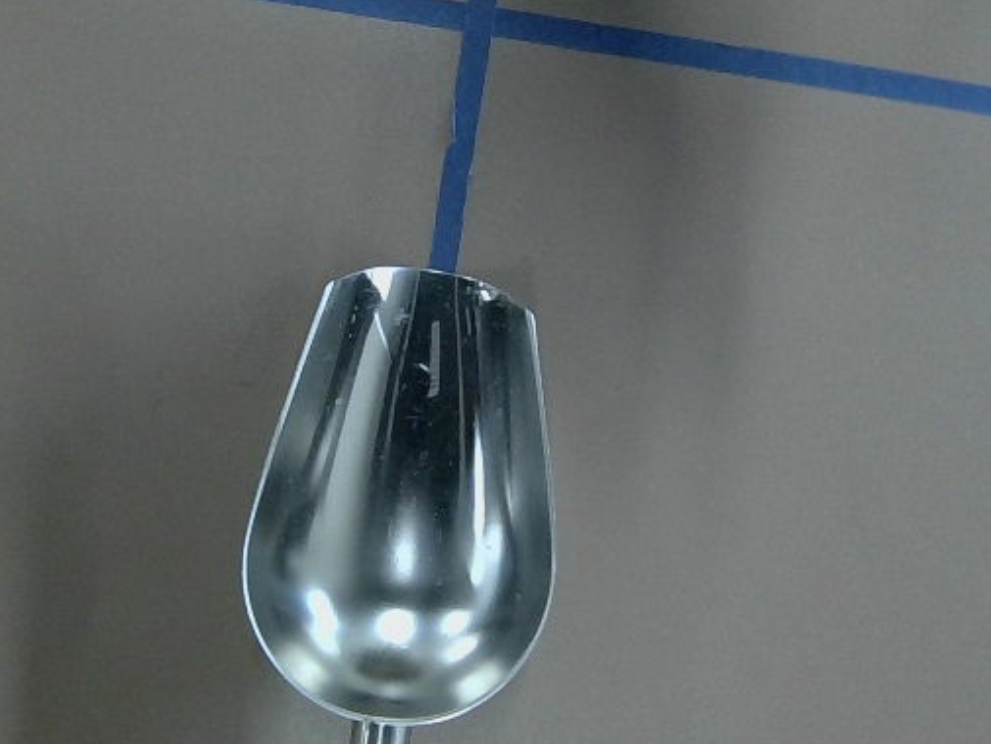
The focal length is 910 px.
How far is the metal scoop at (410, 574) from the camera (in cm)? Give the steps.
True size ≈ 10.4 cm
Endpoints: (242, 574), (554, 574)
Size in pixels = 554 - 242 = 312 px
Distance from the camera = focal length * true size / size in pixels = 910 * 10.4 / 312 = 30.3 cm
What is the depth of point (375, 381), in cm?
30.0
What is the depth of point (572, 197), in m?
0.321
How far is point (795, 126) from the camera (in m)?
0.323
